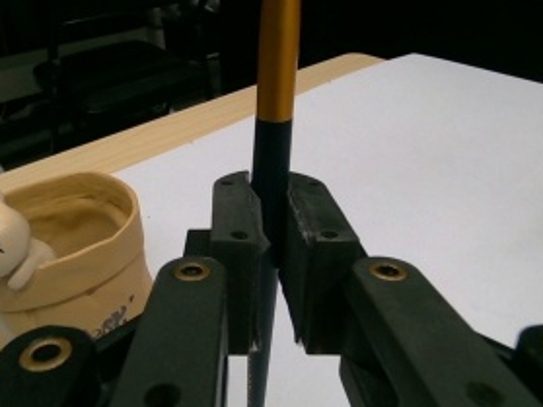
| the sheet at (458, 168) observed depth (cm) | 37.0 |
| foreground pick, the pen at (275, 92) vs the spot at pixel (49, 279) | pen at (275, 92) |
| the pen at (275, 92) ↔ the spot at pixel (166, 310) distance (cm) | 5.3 |
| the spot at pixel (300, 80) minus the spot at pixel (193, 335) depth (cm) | 52.2 |
